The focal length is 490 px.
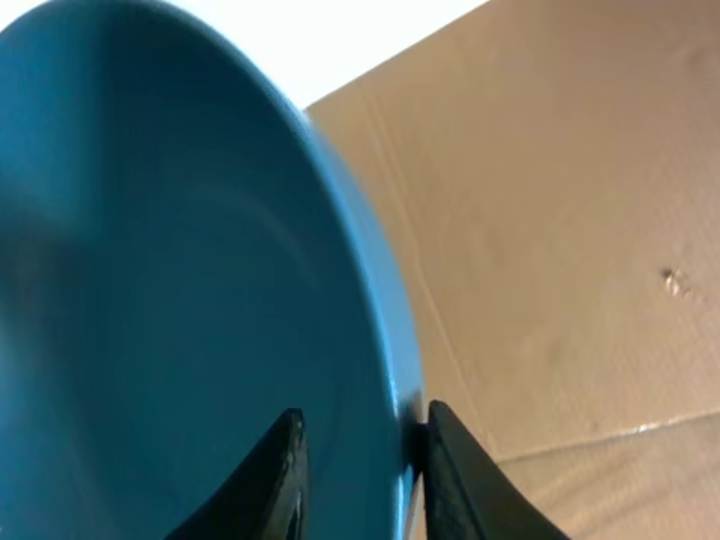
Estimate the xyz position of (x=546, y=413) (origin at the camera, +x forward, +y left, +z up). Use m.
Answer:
(0.439, -0.168, -0.129)

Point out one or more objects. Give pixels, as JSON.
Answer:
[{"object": "blue plate", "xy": [134, 300]}]

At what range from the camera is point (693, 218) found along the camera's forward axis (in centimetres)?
38.6

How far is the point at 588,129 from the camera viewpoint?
0.413 m

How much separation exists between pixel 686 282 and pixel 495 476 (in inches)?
15.82

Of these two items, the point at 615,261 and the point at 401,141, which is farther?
the point at 401,141

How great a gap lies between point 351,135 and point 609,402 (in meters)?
0.342

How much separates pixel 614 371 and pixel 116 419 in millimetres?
386

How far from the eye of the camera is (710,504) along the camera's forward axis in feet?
1.299

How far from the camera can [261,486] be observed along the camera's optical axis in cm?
6.5

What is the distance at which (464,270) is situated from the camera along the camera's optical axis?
45.7 cm

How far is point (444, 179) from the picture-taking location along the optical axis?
46.0 cm

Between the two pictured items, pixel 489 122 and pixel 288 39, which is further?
pixel 489 122

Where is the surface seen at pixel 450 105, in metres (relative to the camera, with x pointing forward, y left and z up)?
(0.456, -0.085, 0.154)

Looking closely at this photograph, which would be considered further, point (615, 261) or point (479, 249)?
point (479, 249)

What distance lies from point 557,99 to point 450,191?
0.390ft

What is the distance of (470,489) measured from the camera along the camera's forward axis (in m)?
0.065

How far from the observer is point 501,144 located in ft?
1.444
